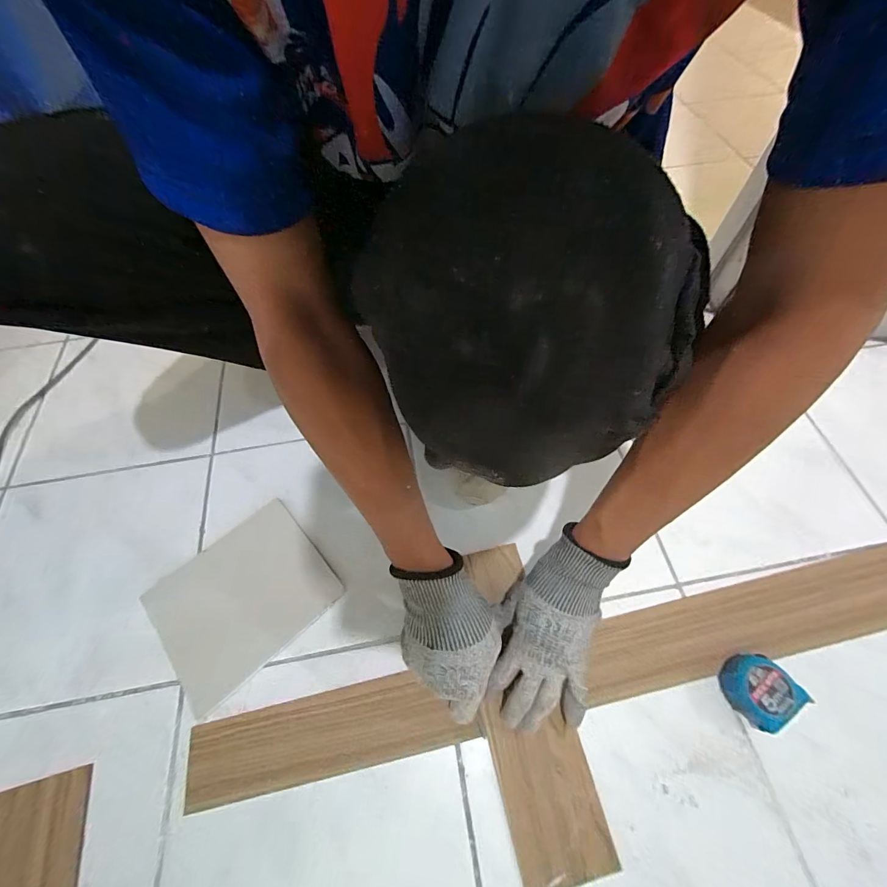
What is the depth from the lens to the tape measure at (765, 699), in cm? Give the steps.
Opposite edges: (727, 659), (793, 720)
Actual span across the line of sight ≈ 9.7 cm
Apparent span = √((793 − 727)² + (720 − 659)²) = 90 px
Focal length ≈ 390 px
Distance from the camera = focal length × actual span / apparent span = 390 × 9.7 / 90 = 42.0 cm
